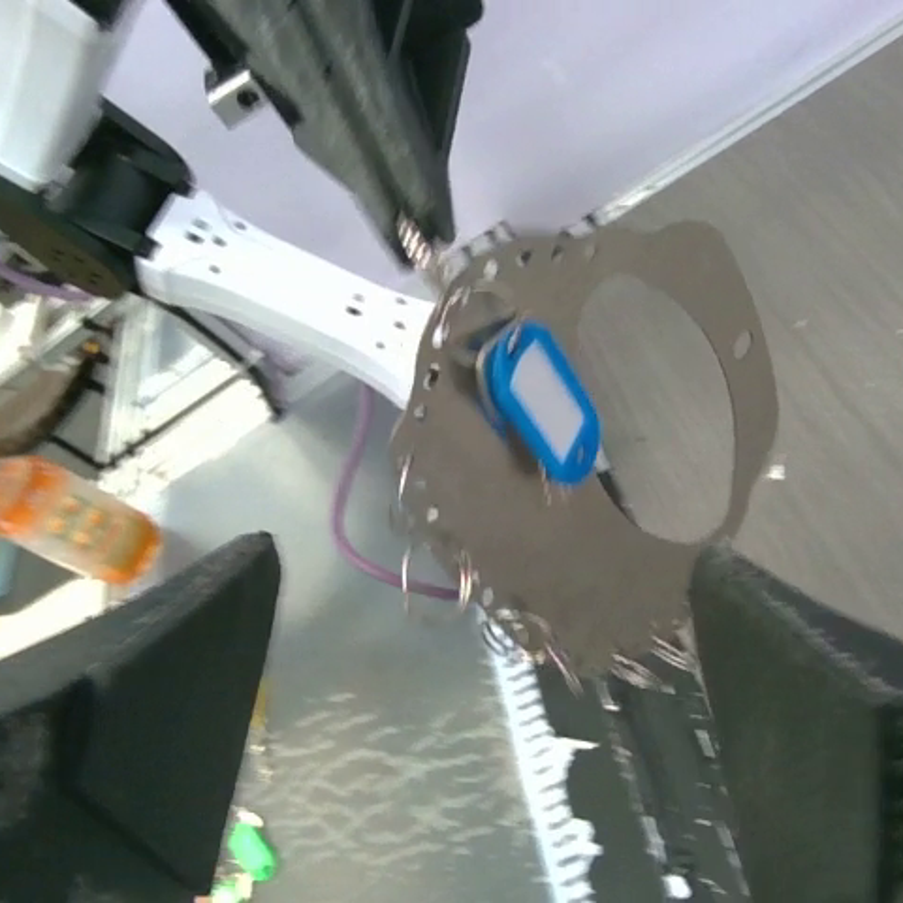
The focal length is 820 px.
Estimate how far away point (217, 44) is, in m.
0.21
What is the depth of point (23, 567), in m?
2.53
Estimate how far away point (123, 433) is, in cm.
101.0
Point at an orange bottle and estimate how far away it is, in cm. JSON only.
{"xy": [44, 506], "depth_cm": 74.1}
